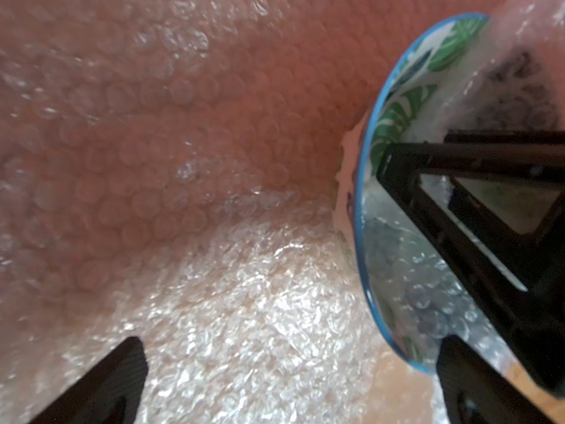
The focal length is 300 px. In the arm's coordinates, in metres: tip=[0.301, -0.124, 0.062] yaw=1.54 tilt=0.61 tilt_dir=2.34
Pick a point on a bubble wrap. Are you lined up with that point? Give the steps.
Bubble wrap: at (114, 82)
Spot straight below the gripper: (243, 298)
Error right in the image ~ -0.049 m
Error up in the image ~ 0.083 m
Image right, in the arm's axes = (cos(yaw), sin(yaw)) = (cos(1.54), sin(1.54)) = (0.031, 1.000)
Image up, in the arm's axes = (-sin(yaw), cos(yaw)) = (-1.000, 0.031)
Move = error right * image right + error up * image up = -0.049 * (0.031, 1.000) + 0.083 * (-1.000, 0.031) = (-0.085, -0.046) m
New position = tip + move = (0.301, -0.124) + (-0.085, -0.046) = (0.216, -0.170) m
Length of the move = sqrt((-0.085)**2 + (-0.046)**2) = 0.097 m
Lined up (within 0.02 m)? 0.097 >= 0.02, so no
